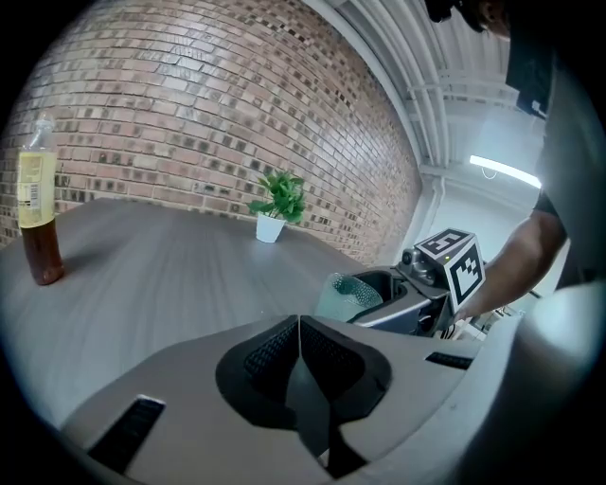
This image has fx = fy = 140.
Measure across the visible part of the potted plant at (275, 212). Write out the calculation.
Physical size ≈ 22.1 cm
Edge pixels: (274, 176), (277, 236)
Size in the image = √((277 − 274)² + (236 − 176)²) = 60 px
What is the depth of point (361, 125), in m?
0.911
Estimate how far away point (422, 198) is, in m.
2.520
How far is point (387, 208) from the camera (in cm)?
170.9
